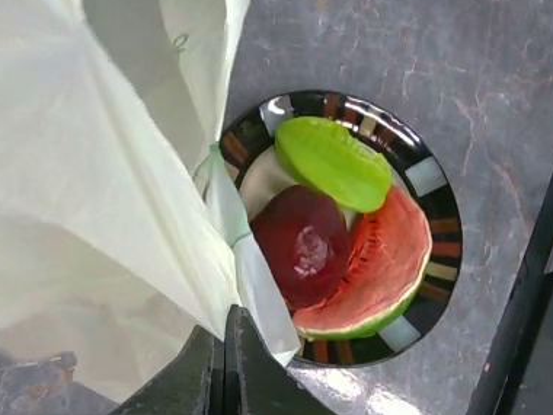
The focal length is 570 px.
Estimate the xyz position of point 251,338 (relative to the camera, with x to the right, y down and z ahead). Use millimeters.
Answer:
(-5, 28, 120)

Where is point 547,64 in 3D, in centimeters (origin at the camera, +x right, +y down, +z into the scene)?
(27.3, -14.3, 60.6)

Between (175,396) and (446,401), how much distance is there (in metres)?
0.43

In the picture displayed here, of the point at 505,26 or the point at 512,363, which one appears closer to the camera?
the point at 512,363

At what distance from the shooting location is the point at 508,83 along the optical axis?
58.2cm

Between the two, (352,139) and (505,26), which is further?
(505,26)

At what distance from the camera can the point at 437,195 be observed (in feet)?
1.61

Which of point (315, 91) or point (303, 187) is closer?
point (303, 187)

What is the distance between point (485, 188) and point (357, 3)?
0.21 metres

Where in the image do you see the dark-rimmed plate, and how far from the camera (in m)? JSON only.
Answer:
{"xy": [444, 210], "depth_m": 0.488}

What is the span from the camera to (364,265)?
43.6 centimetres

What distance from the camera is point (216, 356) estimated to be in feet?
0.35

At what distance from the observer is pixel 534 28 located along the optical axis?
614 millimetres

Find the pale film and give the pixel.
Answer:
(6, 144)

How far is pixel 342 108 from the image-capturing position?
0.49 meters

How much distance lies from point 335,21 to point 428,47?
0.10m

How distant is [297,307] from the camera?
40.3cm

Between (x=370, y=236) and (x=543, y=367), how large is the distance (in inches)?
8.04

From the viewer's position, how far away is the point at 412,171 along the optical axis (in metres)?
0.49
